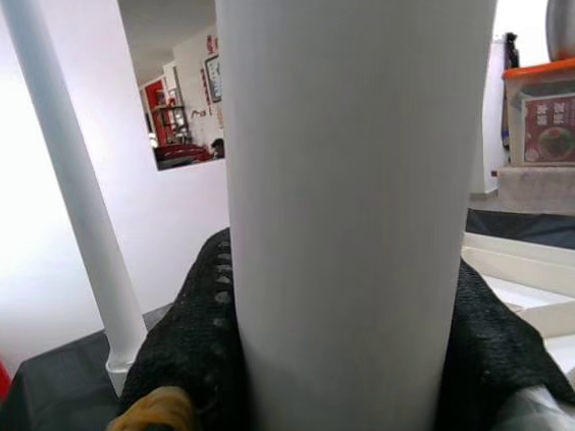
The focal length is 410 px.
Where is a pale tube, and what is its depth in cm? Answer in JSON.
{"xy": [352, 100], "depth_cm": 4.9}
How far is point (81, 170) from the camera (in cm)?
37.0
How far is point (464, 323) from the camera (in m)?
0.06
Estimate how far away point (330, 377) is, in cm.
5.4
